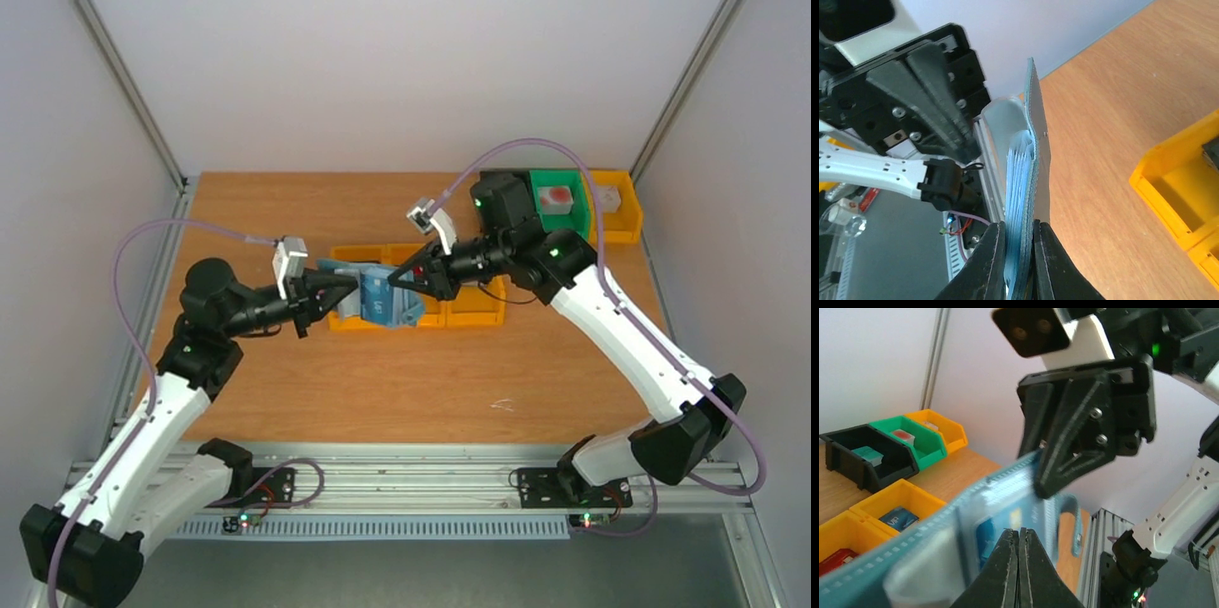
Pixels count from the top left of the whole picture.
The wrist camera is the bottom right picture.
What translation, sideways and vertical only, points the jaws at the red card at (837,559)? Left by 11.2 in; down by 9.3 in.
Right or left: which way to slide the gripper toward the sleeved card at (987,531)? Left.
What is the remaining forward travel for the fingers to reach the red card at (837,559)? Around 7.6 in.
